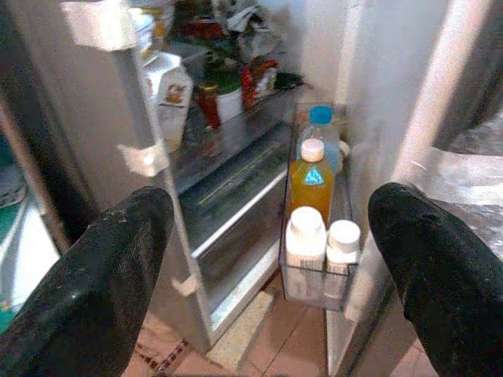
Prompt: the white ribbed cap at pixel column 313, row 148 how wide
Response: 0.029 meters

Prompt: Estimate the distance that separates the orange bottle at pixel column 311, row 176 and the white ribbed cap at pixel column 313, row 148.
Response: 0.037 meters

